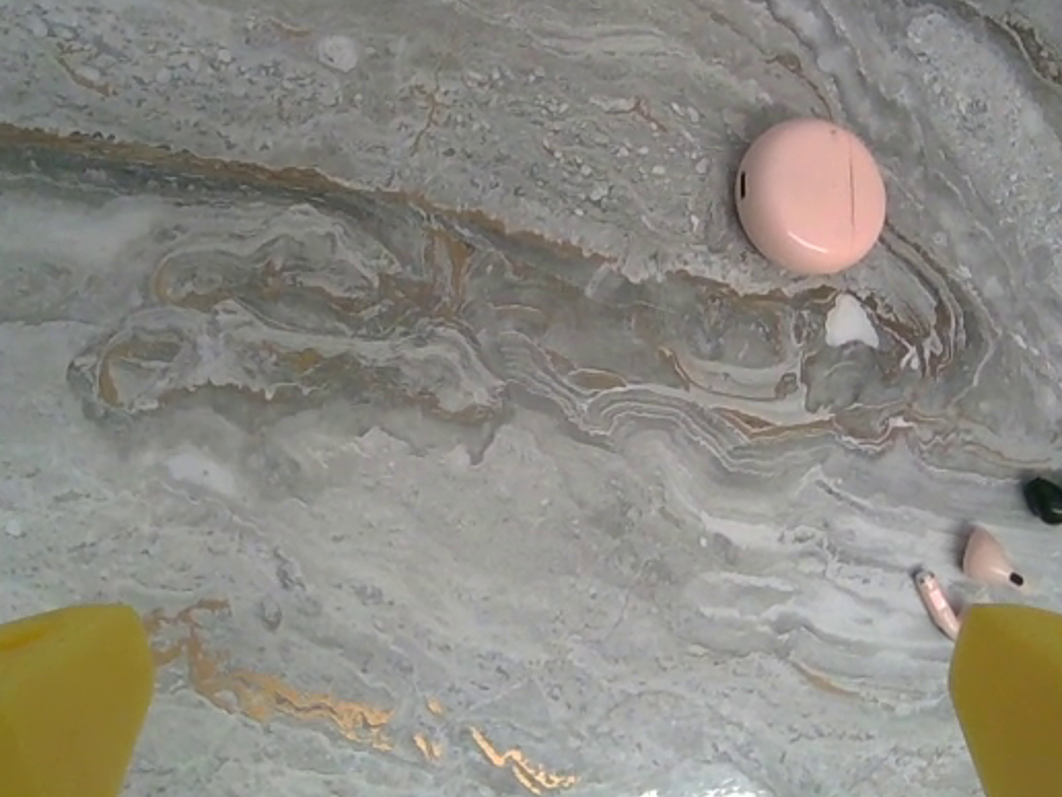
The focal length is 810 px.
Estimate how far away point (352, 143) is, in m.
0.217
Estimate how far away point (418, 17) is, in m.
0.229
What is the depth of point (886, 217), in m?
0.278
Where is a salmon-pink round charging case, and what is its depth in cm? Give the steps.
Position in the image: (811, 204)
Endpoints: (809, 120), (809, 272)
Span in pixels = 272 - 120 = 152 px
Physical span: about 4.7 cm
Distance from the camera = focal length * physical span / span in pixels = 810 * 4.7 / 152 = 25.0 cm
